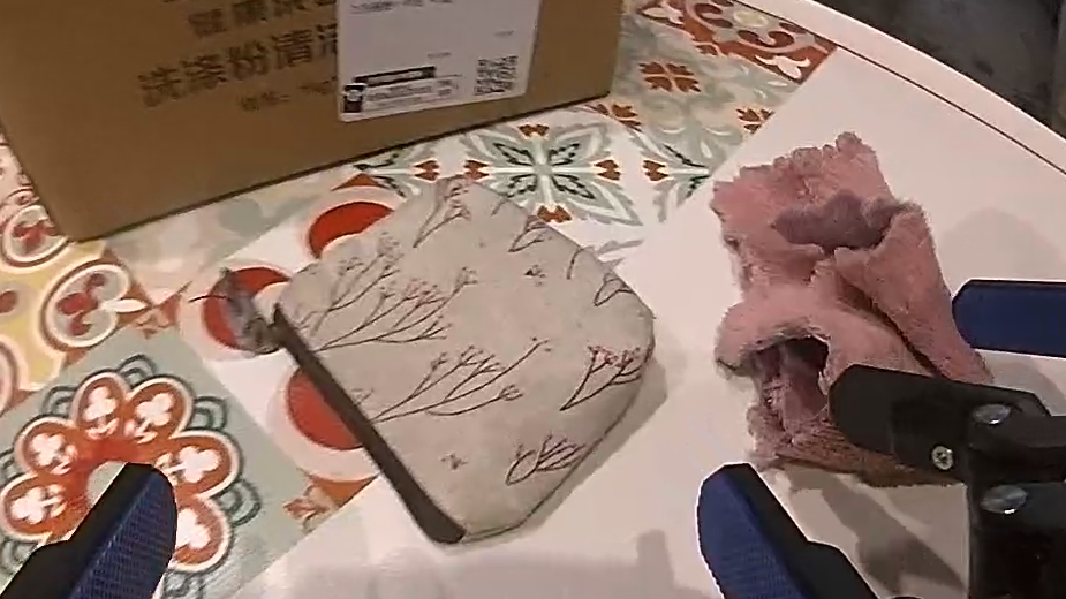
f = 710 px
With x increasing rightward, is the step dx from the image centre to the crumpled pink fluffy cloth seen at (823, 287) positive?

Yes

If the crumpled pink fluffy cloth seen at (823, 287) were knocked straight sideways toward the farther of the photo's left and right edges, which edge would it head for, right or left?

Left

